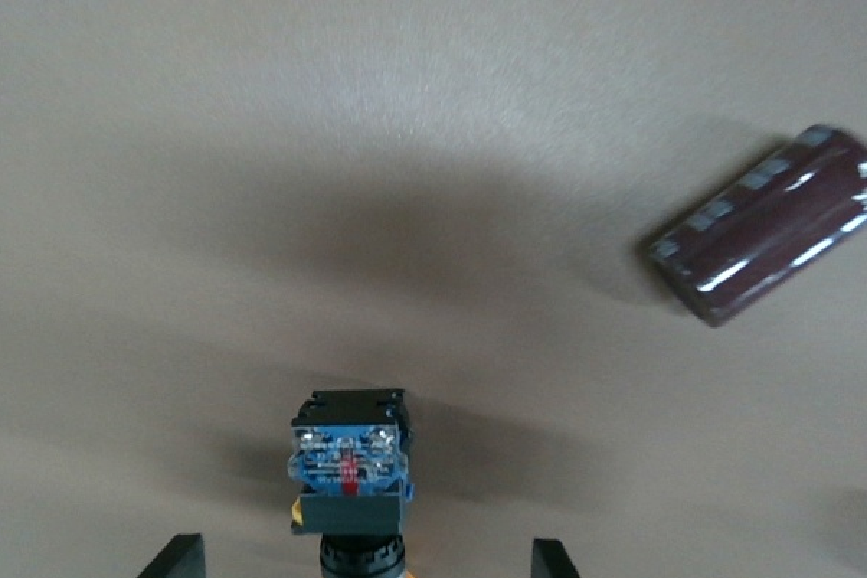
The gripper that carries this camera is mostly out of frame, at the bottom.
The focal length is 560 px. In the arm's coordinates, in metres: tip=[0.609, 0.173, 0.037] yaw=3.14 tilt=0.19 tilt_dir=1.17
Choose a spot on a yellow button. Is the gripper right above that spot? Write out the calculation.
Yellow button: at (352, 506)
Where the gripper would land: (378, 524)
Gap right in the picture: about -0.008 m
Gap up in the picture: about 0.007 m
Picture right, in the arm's axes = (cos(yaw), sin(yaw)) = (cos(3.14), sin(3.14)) = (-1.000, 0.002)
Picture up, in the arm's axes = (-sin(yaw), cos(yaw)) = (-0.002, -1.000)
Move = gap right * picture right + gap up * picture up = -0.008 * (-1.000, 0.002) + 0.007 * (-0.002, -1.000) = (0.008, -0.007) m
Target = tip + move = (0.609, 0.173) + (0.008, -0.007) = (0.617, 0.166) m
Distance to move = sqrt(0.008^2 + (-0.007)^2) = 0.011 m
Lined up (within 0.02 m)? 0.011 < 0.02, so yes
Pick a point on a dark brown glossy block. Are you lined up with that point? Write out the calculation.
Dark brown glossy block: at (764, 222)
Where the gripper would land: (378, 524)
Gap right in the picture: about 0.104 m
Gap up in the picture: about 0.093 m
Picture right, in the arm's axes = (cos(yaw), sin(yaw)) = (cos(3.14), sin(3.14)) = (-1.000, 0.002)
Picture up, in the arm's axes = (-sin(yaw), cos(yaw)) = (-0.002, -1.000)
Move = gap right * picture right + gap up * picture up = 0.104 * (-1.000, 0.002) + 0.093 * (-0.002, -1.000) = (-0.104, -0.093) m
Target = tip + move = (0.609, 0.173) + (-0.104, -0.093) = (0.505, 0.080) m
Distance to move = sqrt((-0.104)^2 + (-0.093)^2) = 0.140 m
Lined up (within 0.02 m)? 0.140 >= 0.02, so no
